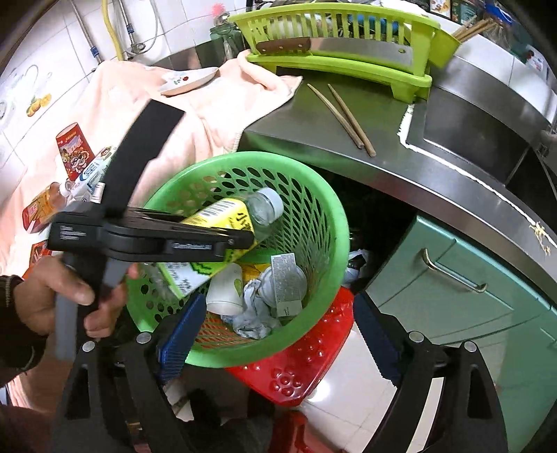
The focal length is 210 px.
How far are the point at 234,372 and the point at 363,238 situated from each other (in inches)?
17.59

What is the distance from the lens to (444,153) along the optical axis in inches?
7.82

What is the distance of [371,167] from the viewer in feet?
0.673

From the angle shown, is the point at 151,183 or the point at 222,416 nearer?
the point at 151,183

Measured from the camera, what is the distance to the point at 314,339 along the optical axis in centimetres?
37.5

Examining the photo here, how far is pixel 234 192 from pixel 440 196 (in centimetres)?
29.1

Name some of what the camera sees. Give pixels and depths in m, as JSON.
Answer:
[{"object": "steel counter", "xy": [348, 139], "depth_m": 0.229}]

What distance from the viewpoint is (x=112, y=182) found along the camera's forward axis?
9.2 cm

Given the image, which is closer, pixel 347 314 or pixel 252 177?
pixel 252 177

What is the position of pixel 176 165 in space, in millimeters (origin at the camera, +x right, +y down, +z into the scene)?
(-148, -104, 276)

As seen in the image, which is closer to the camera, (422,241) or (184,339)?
(184,339)

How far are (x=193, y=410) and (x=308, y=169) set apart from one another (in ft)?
3.343

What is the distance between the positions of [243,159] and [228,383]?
0.852 meters

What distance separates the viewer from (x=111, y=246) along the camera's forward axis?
0.298 ft

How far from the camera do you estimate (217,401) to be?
0.680m

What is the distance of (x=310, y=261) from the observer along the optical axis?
35.4 centimetres

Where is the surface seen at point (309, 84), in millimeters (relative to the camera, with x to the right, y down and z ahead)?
(61, -291, 331)

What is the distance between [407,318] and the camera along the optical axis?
1.448ft
